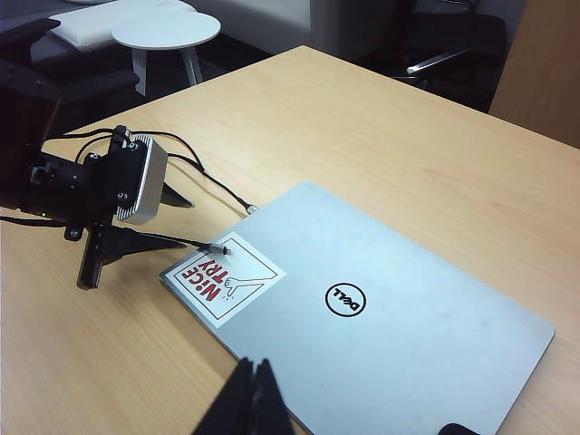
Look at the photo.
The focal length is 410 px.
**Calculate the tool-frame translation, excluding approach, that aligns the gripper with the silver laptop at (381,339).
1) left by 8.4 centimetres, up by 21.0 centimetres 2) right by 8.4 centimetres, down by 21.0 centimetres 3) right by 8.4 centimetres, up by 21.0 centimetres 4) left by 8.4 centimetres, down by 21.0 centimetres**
2

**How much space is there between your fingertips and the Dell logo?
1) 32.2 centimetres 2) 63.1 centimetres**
1

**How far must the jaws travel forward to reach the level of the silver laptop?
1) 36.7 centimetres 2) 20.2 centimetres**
2

